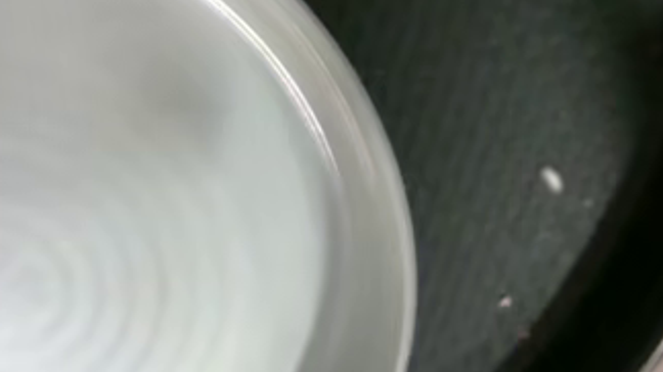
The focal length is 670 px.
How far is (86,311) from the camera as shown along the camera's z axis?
0.528 ft

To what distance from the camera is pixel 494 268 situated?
17.0cm

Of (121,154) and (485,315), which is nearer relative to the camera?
(121,154)

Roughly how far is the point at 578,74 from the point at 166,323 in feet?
0.382

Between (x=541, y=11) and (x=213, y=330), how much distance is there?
0.358 feet

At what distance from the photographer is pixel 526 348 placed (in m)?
0.177

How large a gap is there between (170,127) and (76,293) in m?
0.047

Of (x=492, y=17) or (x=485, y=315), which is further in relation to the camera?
(x=485, y=315)

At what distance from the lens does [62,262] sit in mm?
157

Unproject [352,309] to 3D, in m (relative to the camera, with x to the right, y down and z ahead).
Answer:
(0.006, 0.031, 0.165)

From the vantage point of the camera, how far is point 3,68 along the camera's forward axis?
0.145 metres

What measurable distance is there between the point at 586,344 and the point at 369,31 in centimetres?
10.1

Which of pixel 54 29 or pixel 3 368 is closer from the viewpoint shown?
pixel 54 29

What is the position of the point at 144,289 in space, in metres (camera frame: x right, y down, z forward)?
(-0.045, 0.025, 0.160)

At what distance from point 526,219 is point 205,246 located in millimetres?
80

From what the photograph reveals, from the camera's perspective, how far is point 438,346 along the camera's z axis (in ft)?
0.574

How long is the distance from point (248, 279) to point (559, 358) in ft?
0.285

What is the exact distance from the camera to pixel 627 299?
17.1cm

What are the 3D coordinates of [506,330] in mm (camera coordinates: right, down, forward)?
(47, 39, 175)

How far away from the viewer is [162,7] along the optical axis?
14.3 cm

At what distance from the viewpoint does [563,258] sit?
17.0cm
